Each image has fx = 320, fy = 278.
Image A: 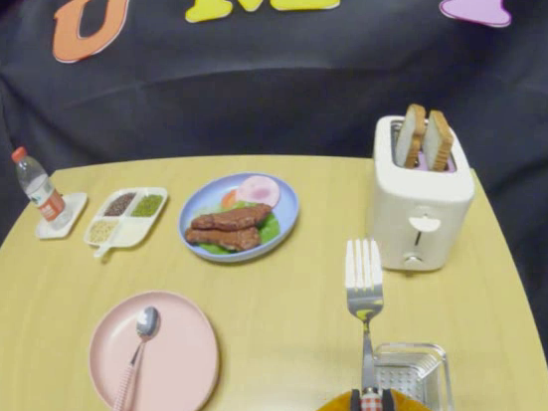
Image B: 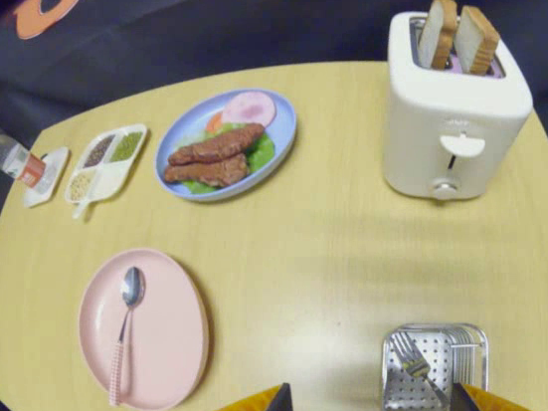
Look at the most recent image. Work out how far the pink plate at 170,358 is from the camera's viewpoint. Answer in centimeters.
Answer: 31.2
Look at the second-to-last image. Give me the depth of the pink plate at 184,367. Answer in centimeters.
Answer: 35.3
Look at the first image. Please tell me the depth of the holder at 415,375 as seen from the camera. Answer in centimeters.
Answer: 29.0
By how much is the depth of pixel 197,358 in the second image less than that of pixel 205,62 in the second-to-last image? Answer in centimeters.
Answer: 37.7
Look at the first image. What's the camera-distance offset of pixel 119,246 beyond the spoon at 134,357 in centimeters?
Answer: 16.5
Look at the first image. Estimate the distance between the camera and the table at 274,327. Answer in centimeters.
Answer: 39.1
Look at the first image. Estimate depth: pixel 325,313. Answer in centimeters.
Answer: 39.9
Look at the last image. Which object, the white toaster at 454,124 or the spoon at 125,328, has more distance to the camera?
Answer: spoon
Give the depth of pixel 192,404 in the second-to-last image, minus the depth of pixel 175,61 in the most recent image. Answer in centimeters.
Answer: -35.7
